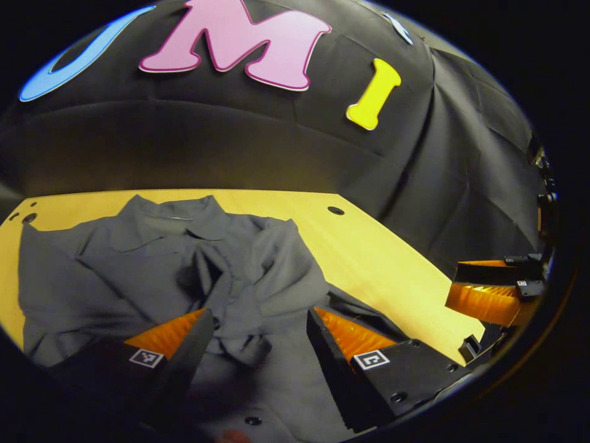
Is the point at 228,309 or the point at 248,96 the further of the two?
the point at 248,96

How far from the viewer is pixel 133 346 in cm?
5.2

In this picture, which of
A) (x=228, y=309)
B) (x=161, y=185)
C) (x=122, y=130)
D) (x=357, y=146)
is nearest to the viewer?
(x=228, y=309)

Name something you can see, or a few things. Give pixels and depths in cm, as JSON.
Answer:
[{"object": "wooden table", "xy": [386, 258], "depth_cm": 37.8}, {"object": "grey collared shirt", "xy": [115, 271], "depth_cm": 17.5}]

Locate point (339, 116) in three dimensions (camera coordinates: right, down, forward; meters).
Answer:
(0.128, -0.305, 0.437)

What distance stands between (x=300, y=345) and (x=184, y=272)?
0.597 ft

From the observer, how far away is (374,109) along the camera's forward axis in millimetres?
449

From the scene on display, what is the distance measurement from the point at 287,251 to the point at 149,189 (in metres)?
0.386

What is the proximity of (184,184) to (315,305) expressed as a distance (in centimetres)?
42.5

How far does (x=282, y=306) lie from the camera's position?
21.3 cm

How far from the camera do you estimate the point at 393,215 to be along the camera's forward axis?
2.474 feet

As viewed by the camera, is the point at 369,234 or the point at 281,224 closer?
the point at 281,224

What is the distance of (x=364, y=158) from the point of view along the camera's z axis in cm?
58.9

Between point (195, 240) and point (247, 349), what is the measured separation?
209 millimetres

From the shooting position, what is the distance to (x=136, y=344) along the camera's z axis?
0.056 metres

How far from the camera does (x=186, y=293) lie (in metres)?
0.197

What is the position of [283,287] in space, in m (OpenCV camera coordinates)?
(-0.013, 0.097, 0.242)

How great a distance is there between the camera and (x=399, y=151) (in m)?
0.619
